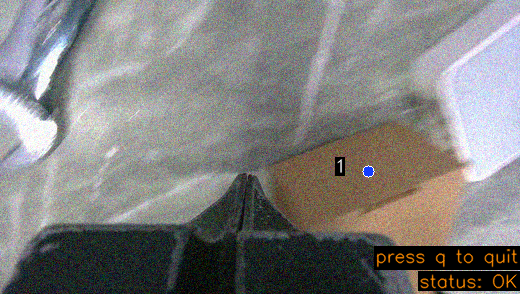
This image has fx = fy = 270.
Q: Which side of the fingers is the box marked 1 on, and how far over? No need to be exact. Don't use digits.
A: Right: six centimetres
